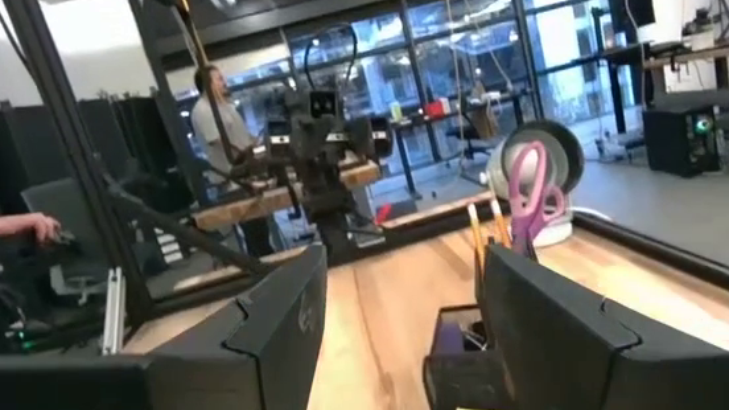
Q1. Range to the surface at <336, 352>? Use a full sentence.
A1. The depth of the surface at <336, 352> is 49.1 centimeters.

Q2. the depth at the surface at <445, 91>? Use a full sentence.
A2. The scene depth at the surface at <445, 91> is 432.0 centimeters.

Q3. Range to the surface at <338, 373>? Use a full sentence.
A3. The camera is separated from the surface at <338, 373> by 45.1 centimeters.

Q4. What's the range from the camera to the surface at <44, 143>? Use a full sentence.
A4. The camera sees the surface at <44, 143> at a depth of 288.0 centimeters.

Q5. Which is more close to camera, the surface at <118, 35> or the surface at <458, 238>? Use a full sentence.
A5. Comparing the surface at <118, 35> with the surface at <458, 238>, the nearer to the camera is the surface at <458, 238>.

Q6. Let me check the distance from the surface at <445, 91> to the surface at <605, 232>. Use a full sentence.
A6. The direct distance between the surface at <445, 91> and the surface at <605, 232> works out to 394.9 centimeters.

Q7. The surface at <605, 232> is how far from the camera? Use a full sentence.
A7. Looking through the camera, the surface at <605, 232> is about 58.4 centimeters away.

